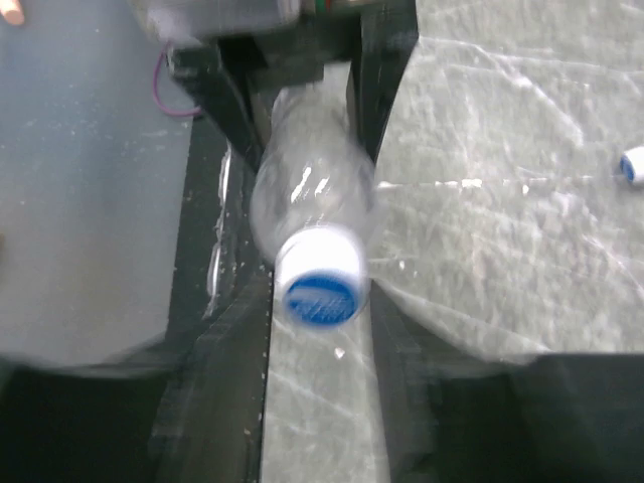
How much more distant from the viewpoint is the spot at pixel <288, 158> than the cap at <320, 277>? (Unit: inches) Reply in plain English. With the cap at <320, 277> set to zero depth, the spot at pixel <288, 158> sits at 1.4 inches.
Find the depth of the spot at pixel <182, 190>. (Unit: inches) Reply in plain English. From the viewpoint of this photo, the spot at pixel <182, 190> is 18.4 inches away.
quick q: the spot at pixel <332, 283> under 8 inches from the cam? yes
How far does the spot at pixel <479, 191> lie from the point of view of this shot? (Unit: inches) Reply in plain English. The estimated depth of the spot at pixel <479, 191> from the camera is 15.6 inches.
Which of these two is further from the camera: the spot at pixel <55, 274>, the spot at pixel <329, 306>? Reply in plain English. Checking the spot at pixel <55, 274> against the spot at pixel <329, 306>, the farther from the camera turns out to be the spot at pixel <55, 274>.
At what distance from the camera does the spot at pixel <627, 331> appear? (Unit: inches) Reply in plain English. The spot at pixel <627, 331> is at a depth of 13.4 inches.
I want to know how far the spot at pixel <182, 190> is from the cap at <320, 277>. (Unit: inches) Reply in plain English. In the real scene, the spot at pixel <182, 190> and the cap at <320, 277> are separated by 15.3 inches, point to point.
